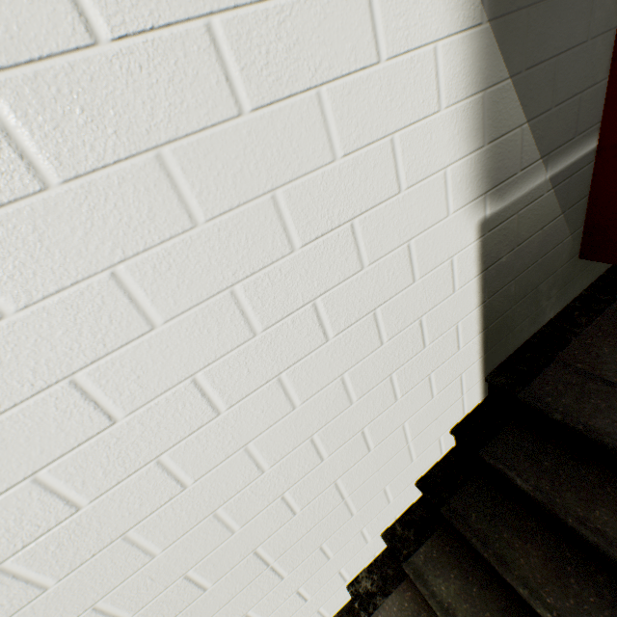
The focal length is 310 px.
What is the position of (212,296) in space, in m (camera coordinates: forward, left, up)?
(0.78, 0.24, 0.03)

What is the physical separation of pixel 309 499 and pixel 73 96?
1432 mm

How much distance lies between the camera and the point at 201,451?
921 mm

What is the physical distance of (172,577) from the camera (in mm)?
1036

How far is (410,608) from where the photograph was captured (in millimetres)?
1561

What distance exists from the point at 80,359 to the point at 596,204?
224 centimetres

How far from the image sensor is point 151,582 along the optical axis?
1.00 m

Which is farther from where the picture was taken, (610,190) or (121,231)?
(610,190)

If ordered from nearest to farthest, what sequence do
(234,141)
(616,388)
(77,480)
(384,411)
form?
(234,141)
(77,480)
(384,411)
(616,388)

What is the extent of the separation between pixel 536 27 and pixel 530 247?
833 mm

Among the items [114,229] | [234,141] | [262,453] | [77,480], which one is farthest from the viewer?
[262,453]

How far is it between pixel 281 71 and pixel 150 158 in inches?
13.5

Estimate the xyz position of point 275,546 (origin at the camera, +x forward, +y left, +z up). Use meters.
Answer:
(1.26, 0.14, -0.97)

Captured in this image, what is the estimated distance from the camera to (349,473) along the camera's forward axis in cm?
135

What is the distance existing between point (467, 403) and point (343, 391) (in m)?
0.94

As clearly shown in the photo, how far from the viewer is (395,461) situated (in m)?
1.52

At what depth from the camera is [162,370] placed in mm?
776

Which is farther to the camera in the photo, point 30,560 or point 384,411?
point 384,411

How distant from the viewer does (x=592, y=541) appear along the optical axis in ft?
3.89

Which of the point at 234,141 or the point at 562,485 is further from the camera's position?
the point at 562,485

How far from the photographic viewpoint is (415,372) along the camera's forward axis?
134cm

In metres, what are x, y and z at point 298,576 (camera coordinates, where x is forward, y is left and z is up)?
(1.43, 0.05, -1.25)

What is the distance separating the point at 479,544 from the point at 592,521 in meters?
0.45
